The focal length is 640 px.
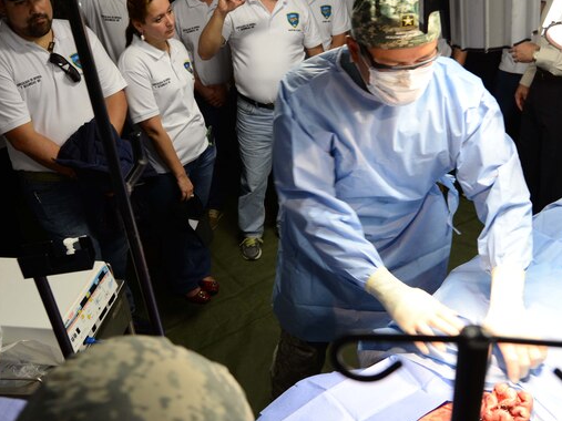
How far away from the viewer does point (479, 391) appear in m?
0.68

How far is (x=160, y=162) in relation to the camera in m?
3.53

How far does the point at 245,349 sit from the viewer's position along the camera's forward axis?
3494mm

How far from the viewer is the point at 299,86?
2.21 metres

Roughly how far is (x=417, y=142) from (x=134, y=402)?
164cm

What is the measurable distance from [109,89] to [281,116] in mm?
1300

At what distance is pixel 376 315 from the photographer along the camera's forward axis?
7.85ft

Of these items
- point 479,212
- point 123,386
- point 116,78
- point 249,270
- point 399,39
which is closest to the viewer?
point 123,386

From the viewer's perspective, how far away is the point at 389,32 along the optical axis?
191cm

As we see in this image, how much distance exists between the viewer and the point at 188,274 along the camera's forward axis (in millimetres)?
3794

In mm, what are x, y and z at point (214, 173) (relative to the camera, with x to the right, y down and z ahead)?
(-488, -275, 4721)

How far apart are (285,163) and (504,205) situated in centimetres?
74

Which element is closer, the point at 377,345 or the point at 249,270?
the point at 377,345

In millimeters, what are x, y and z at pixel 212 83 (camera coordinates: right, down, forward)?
(-468, -870, 4374)

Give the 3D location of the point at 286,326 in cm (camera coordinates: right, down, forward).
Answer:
(2, 47, 258)

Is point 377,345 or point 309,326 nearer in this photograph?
point 377,345

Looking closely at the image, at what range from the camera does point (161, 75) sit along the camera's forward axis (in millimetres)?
3422

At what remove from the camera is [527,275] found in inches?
83.9

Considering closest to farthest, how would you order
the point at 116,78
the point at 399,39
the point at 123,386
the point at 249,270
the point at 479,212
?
the point at 123,386 < the point at 399,39 < the point at 479,212 < the point at 116,78 < the point at 249,270

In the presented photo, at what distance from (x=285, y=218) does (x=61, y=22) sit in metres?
1.63

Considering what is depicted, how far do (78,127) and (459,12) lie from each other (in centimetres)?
219

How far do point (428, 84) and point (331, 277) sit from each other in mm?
778

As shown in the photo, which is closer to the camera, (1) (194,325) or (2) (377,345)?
(2) (377,345)
